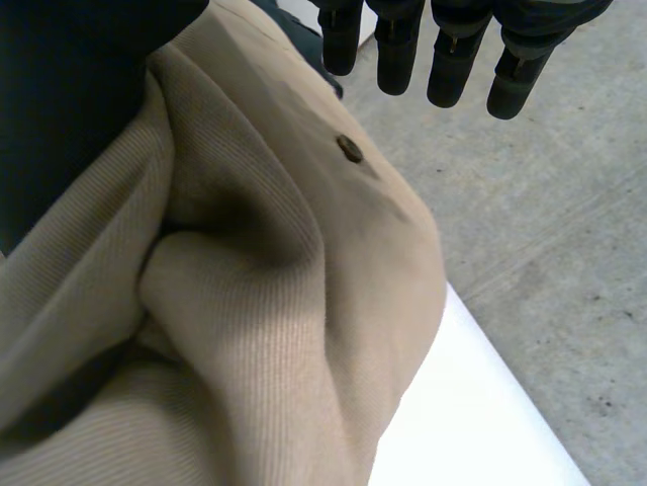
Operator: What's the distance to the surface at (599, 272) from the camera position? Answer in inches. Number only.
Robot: 21.4
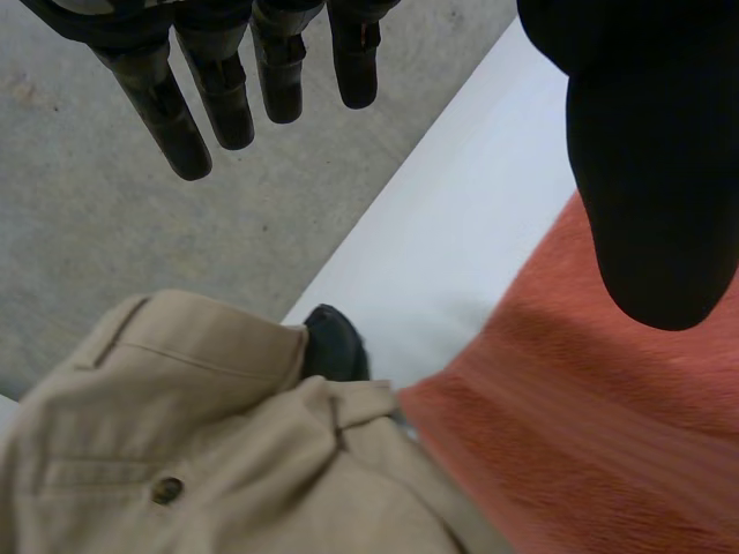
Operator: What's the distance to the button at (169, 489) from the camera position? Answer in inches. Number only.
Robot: 9.6
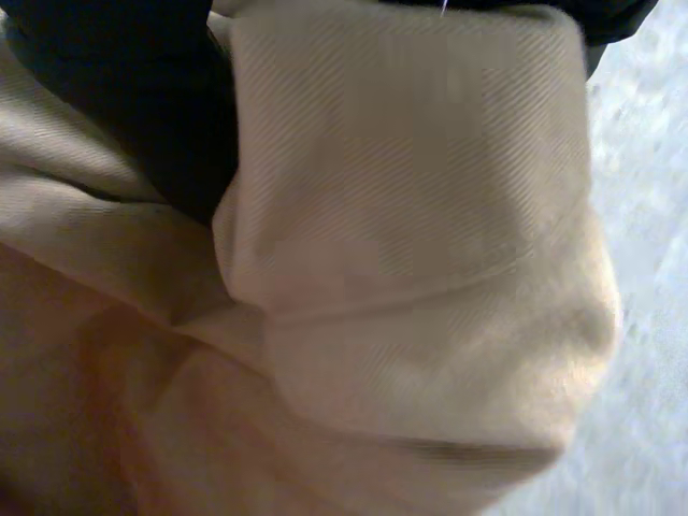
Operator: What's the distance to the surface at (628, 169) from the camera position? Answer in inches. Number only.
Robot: 24.6
